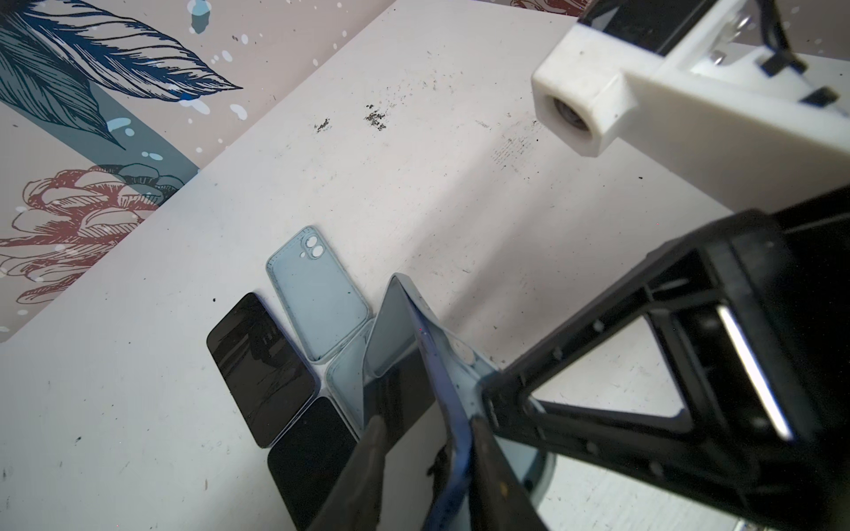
Ignore everything else; how wide is the phone at (272, 384) (inches)?
2.9 inches
What's the distance to the phone at (272, 384) from the camera position (inches)?
11.3 inches
